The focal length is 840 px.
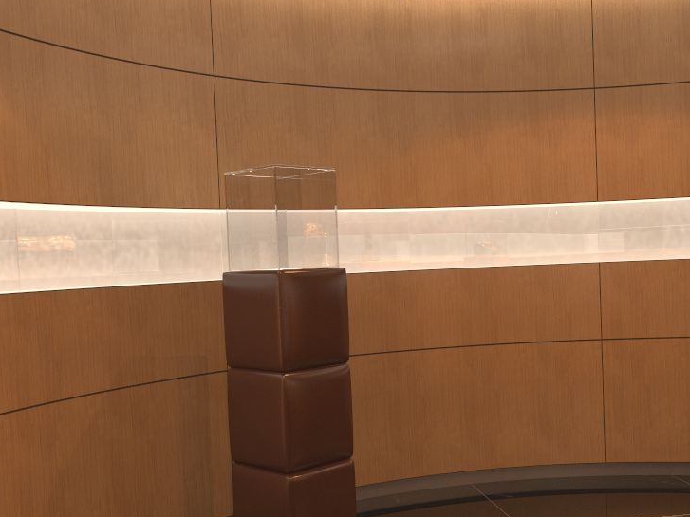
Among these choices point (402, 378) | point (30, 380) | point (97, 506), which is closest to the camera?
point (30, 380)

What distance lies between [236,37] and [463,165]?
1.68 meters

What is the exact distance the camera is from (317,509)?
13.3ft

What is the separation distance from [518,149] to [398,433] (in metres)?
2.02

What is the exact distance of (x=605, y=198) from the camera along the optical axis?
18.4 ft

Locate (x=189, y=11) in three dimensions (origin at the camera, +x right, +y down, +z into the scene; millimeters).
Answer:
(-853, -1350, 4664)

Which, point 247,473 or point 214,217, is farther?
point 214,217

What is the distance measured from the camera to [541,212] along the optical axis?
562 cm

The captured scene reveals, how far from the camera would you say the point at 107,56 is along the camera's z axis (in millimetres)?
4254

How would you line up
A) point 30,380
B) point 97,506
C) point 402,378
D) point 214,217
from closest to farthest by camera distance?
point 30,380, point 97,506, point 214,217, point 402,378

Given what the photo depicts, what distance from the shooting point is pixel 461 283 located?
5531mm

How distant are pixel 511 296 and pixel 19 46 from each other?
3348mm

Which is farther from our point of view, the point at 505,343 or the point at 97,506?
the point at 505,343

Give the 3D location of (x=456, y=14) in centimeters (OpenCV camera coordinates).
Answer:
(73, -158, 554)

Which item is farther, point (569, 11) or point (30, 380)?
point (569, 11)

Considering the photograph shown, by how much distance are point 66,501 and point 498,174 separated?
333cm

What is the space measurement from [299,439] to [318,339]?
1.61 ft

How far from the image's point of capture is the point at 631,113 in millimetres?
5591

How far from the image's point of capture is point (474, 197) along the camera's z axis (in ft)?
18.2

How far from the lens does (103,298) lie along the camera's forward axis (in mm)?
4163

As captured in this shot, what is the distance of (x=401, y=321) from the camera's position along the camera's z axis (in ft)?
17.7

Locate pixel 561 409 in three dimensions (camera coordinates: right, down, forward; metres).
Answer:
(1.45, 1.01, 5.62)

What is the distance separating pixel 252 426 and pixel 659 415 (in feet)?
9.65
